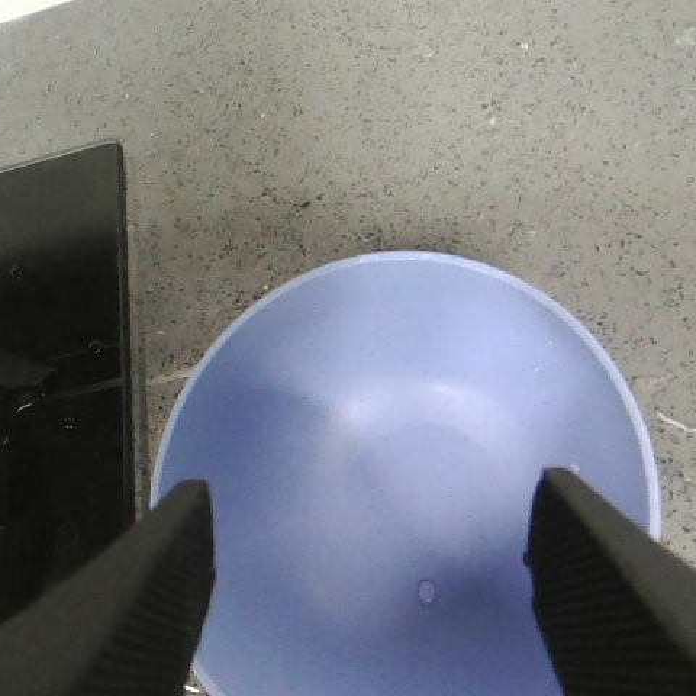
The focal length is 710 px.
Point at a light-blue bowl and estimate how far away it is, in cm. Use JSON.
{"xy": [373, 424], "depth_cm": 28.2}
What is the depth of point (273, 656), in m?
0.226
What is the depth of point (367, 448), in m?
0.280
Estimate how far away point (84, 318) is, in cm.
33.1
